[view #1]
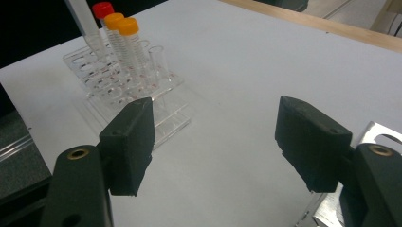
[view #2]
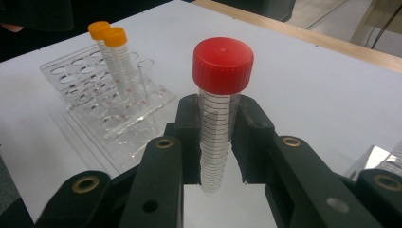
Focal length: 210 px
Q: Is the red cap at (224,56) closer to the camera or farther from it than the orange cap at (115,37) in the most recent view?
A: Closer
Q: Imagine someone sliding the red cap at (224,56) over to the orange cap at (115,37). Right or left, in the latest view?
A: Left
